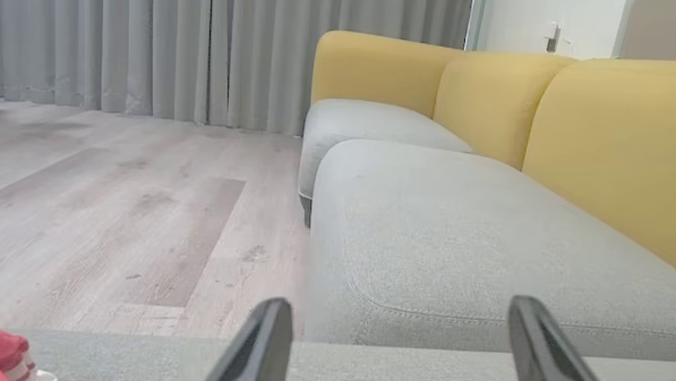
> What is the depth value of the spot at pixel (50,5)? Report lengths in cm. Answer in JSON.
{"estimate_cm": 350.0}
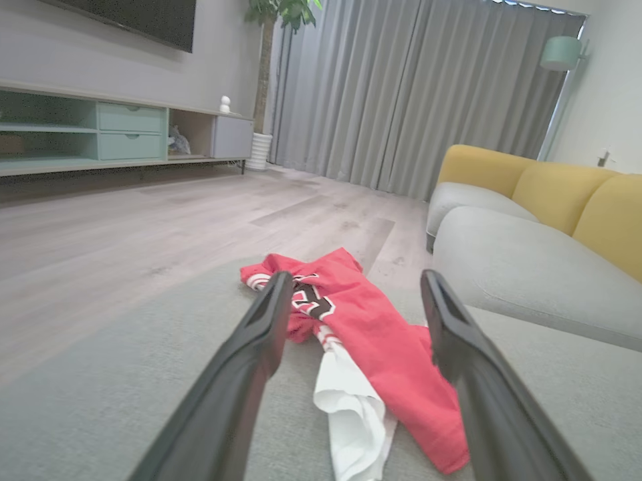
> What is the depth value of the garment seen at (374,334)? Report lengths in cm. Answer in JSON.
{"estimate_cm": 27.0}
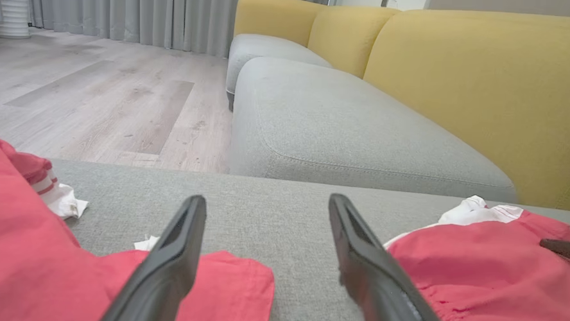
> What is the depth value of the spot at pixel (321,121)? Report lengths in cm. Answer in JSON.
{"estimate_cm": 66.1}
